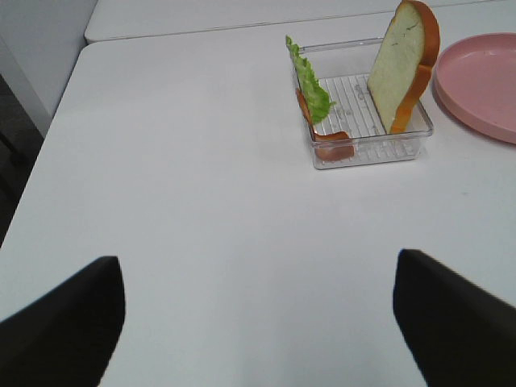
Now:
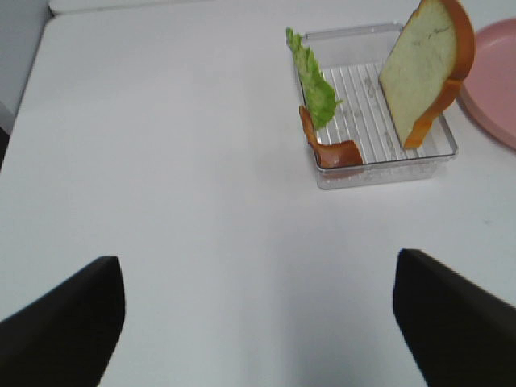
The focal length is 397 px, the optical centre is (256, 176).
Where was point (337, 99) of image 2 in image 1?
[331, 101]
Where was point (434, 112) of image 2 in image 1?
[412, 99]
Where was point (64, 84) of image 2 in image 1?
[94, 92]
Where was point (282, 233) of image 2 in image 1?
[281, 203]
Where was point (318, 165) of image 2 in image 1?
[313, 140]
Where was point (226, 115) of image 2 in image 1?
[233, 114]
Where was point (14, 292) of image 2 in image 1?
[39, 250]
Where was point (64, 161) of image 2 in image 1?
[90, 149]
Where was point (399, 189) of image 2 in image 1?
[386, 168]
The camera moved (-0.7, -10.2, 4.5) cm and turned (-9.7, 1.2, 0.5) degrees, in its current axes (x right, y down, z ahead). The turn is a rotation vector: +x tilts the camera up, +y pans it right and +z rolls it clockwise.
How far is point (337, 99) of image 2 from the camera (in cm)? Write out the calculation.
In image 1: (331, 101)
Lens distortion: small
Without the rotation = (331, 101) rotated by (9.7, -1.2, -0.5) degrees = (325, 28)
Disparity in y = 28 − 99 = -71 px
Pixels from centre = 28 − 176 = -148 px
Depth = (focal length × move down − pixels from centre × move ahead) ÷ disparity = (397 × (-10.2) − (-148) × 4.5) ÷ (-71) = (-4049.4 − (-666)) ÷ (-71) = -3383.4 ÷ (-71) = 47.7 cm
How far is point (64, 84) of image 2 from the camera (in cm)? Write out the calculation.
In image 1: (94, 92)
Lens distortion: small
Without the rotation = (94, 92) rotated by (9.7, -1.2, -0.5) degrees = (74, 19)
Disparity in y = 19 − 84 = -65 px
Pixels from centre = 19 − 176 = -157 px
Depth = (focal length × move down − pixels from centre × move ahead) ÷ disparity = (397 × (-10.2) − (-157) × 4.5) ÷ (-65) = (-4049.4 − (-706.5)) ÷ (-65) = -3342.9 ÷ (-65) = 51.4 cm
